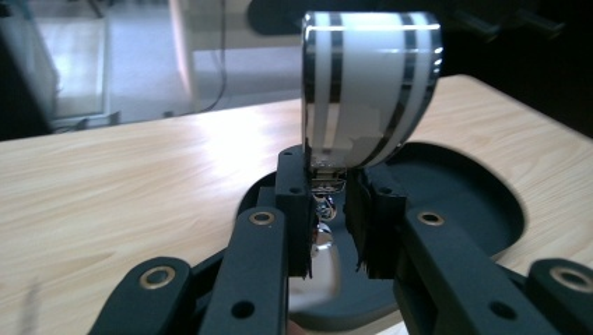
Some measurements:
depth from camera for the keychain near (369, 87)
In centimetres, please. It's about 6 cm away.
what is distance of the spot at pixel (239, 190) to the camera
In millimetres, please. It's about 318 mm away.
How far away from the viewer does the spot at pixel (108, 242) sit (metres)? Roughly 0.26 m from the viewpoint.
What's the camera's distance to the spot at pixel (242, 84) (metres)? It's 1.83 m away.
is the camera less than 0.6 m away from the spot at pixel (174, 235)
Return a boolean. true
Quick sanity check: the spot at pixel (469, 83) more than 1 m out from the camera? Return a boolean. false
